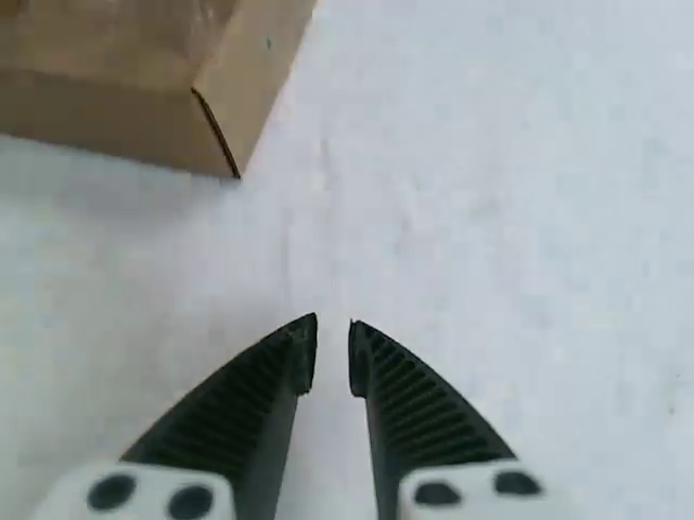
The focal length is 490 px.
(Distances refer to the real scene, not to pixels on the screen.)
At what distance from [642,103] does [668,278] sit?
0.09 meters

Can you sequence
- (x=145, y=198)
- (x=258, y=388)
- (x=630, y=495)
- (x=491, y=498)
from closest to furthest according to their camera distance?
(x=491, y=498), (x=258, y=388), (x=630, y=495), (x=145, y=198)

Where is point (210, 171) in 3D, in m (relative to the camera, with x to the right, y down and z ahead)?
(-0.065, -0.040, 0.220)

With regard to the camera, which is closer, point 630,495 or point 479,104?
point 630,495

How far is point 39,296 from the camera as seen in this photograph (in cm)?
20.3

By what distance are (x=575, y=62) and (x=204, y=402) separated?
23.3 centimetres

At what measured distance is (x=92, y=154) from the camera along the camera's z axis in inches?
9.05

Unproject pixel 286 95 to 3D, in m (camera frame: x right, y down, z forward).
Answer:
(-0.034, -0.080, 0.238)

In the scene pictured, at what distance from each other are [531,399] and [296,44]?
19.6 cm

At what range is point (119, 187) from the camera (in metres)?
0.22

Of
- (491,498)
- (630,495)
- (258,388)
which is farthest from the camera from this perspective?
(630,495)

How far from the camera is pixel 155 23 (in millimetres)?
239

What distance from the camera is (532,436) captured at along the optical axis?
0.17 m

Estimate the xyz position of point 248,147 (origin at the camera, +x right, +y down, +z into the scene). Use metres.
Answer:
(-0.048, -0.051, 0.219)

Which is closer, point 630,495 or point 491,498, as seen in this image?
point 491,498

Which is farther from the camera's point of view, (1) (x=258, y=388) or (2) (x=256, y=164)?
(2) (x=256, y=164)

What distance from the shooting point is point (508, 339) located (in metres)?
0.19

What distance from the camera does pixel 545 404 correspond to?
18.0 centimetres

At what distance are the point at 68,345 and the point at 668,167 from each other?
0.27 metres

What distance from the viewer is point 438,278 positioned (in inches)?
7.83

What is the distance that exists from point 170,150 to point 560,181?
0.556 feet

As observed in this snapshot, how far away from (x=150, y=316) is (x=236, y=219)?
0.05 meters

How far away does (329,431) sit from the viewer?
17.8 centimetres
